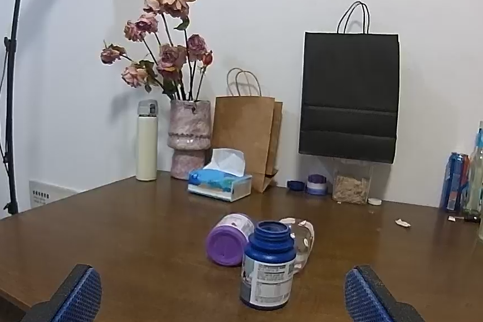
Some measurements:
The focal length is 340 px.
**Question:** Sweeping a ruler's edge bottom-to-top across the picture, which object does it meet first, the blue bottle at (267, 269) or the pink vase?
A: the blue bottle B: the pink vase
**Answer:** A

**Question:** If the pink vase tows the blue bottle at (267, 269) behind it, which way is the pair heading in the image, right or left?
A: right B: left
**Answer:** B

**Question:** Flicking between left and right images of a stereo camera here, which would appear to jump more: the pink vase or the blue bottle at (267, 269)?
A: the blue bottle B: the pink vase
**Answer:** A

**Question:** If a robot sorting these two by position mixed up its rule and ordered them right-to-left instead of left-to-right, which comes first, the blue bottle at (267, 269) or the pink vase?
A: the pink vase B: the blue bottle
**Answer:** B

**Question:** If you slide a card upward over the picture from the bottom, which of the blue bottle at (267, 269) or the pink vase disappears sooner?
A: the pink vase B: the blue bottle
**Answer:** B

